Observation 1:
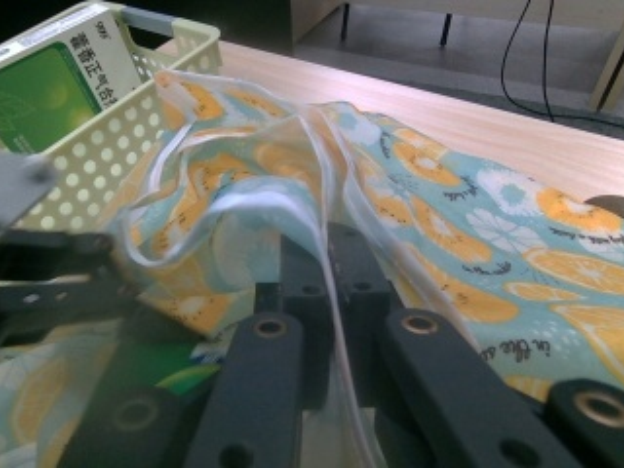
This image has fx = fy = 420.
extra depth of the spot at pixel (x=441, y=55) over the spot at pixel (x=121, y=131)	1309 mm
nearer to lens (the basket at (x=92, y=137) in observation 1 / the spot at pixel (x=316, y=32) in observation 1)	the basket at (x=92, y=137) in observation 1
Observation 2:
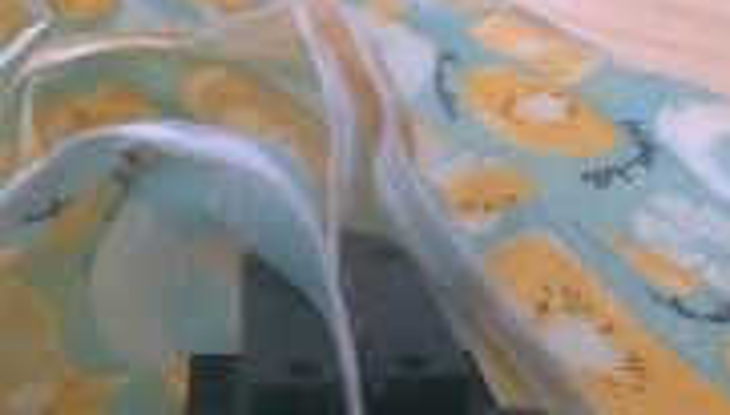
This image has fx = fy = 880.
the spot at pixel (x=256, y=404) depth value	80 mm
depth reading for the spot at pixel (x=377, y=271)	102 mm
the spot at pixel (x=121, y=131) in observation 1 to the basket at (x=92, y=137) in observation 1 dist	22 mm
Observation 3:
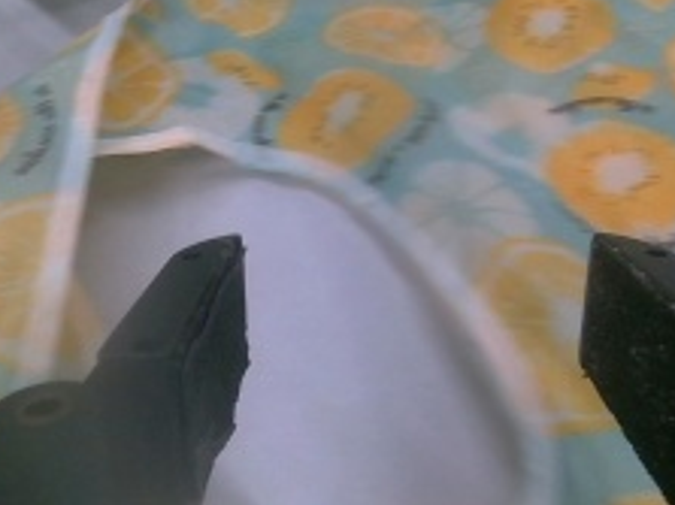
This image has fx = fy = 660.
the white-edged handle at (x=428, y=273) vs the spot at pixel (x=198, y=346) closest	the spot at pixel (x=198, y=346)
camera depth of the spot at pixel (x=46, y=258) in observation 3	170 mm
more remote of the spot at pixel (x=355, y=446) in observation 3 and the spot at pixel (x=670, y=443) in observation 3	the spot at pixel (x=355, y=446) in observation 3
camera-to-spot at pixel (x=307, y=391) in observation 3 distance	172 mm
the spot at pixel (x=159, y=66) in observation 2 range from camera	169 mm
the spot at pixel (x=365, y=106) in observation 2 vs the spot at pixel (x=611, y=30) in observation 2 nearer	the spot at pixel (x=365, y=106) in observation 2
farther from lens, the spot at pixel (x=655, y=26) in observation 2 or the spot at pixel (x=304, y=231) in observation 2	the spot at pixel (x=655, y=26) in observation 2
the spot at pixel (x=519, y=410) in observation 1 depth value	54 mm
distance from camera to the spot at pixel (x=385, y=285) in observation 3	188 mm
